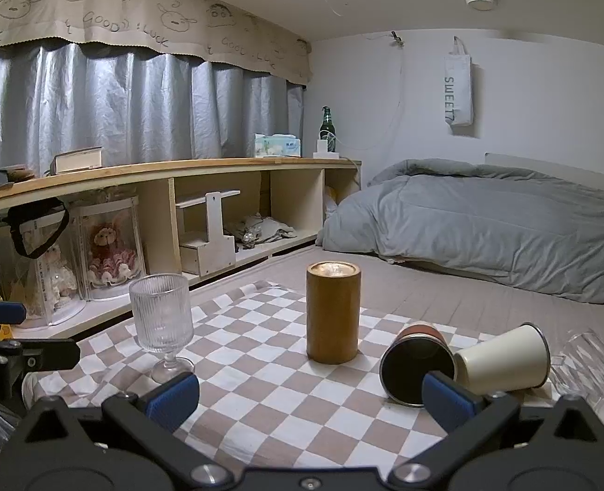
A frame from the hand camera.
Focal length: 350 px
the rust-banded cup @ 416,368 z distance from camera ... 33.2 cm.
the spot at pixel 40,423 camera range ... 6.0 cm.
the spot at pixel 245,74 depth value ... 131.1 cm.
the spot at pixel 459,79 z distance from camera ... 115.5 cm.
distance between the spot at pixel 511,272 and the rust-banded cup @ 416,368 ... 76.5 cm.
